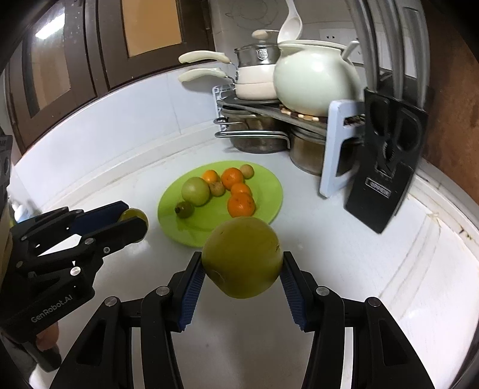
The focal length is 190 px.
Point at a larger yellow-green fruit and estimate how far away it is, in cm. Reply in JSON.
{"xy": [242, 260], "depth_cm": 9.1}
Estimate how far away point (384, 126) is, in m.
0.15
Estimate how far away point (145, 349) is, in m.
0.04
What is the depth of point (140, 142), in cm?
45.9
